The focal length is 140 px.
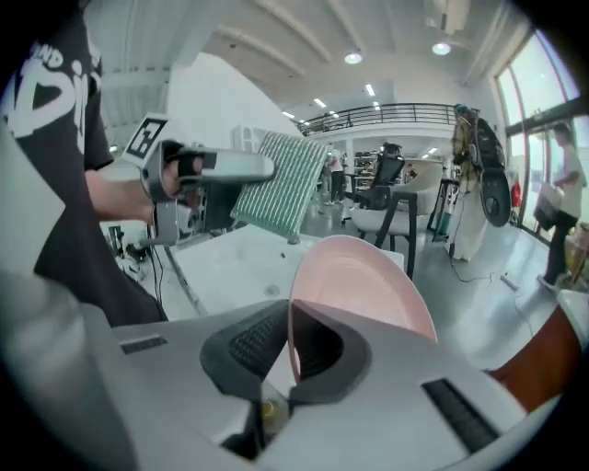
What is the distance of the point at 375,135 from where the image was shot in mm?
4188

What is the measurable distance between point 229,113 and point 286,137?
295.7 cm

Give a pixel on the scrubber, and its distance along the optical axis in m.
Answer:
(281, 184), 0.149 m

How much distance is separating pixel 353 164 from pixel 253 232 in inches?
236.22

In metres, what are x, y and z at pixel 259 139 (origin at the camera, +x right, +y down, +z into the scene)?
(-0.716, -1.956, 2.563)

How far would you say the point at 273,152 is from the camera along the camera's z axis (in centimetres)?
15.2

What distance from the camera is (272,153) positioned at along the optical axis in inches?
6.00

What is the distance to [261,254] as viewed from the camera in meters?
0.459

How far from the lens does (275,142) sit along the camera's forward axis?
15.4 cm

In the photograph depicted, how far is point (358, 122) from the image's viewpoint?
4550 millimetres

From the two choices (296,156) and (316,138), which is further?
(316,138)

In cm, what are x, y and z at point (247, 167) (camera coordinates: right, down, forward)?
(-4.7, -6.6, 13.1)

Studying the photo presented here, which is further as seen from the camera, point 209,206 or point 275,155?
point 209,206

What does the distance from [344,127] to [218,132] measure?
536.2 centimetres

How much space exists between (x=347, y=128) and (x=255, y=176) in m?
6.591

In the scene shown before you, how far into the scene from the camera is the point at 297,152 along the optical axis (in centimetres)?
15.0

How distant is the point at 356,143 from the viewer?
5054mm

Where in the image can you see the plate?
[363,284]

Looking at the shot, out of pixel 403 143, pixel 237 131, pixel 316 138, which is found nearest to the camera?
pixel 237 131
